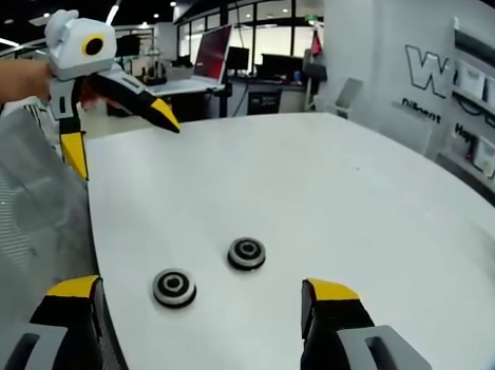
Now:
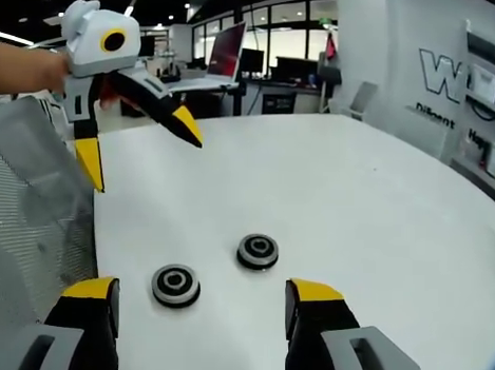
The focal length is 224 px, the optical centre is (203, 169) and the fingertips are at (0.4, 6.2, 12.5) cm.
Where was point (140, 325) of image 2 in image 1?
[143, 325]
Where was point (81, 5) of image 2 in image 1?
[63, 15]
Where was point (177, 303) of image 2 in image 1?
[176, 303]
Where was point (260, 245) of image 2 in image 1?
[248, 247]
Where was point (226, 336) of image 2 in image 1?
[222, 333]
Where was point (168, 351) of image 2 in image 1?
[171, 348]
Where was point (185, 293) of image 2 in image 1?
[183, 294]
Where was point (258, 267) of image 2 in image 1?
[247, 268]
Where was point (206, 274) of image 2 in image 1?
[200, 276]
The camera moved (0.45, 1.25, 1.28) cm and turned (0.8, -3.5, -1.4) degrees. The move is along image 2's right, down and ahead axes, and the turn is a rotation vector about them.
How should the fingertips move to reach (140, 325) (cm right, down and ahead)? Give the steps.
Match in image 1: (143, 325)
Lens distortion: too large to triangulate
Depth ≈ 15.2 cm
Right of the camera ≈ -5.3 cm
Down from the camera ≈ 13.3 cm
From the fingertips = (right, down, depth) - fingertips = (-5.3, 13.3, 15.2) - (0.4, 6.2, 12.5) = (-5.7, 7.1, 2.7) cm
Between the fingers? no
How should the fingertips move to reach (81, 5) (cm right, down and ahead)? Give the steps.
Match in image 1: (63, 15)
Lens distortion: too large to triangulate
Depth ≈ 15.0 cm
Right of the camera ≈ -11.9 cm
Down from the camera ≈ -16.1 cm
From the fingertips = (right, down, depth) - fingertips = (-11.9, -16.1, 15.0) - (0.4, 6.2, 12.5) = (-12.3, -22.3, 2.5) cm
Between the fingers? no
